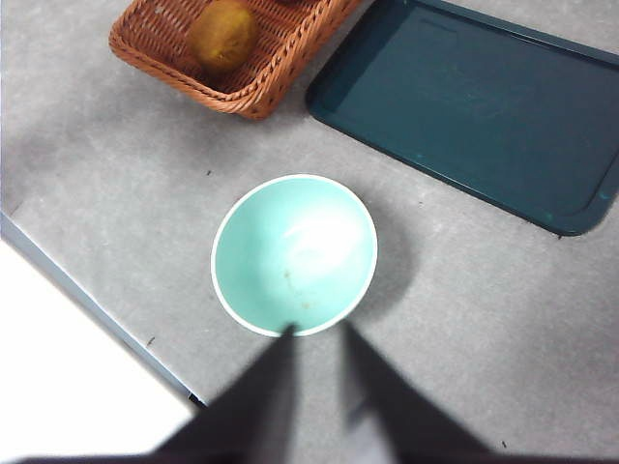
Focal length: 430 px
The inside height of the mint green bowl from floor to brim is 5 cm.
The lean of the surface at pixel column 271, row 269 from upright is 60°.
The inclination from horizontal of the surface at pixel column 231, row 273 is 65°.
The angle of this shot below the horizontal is 65°.
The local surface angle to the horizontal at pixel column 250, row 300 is 65°.
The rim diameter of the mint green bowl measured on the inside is 11 cm.
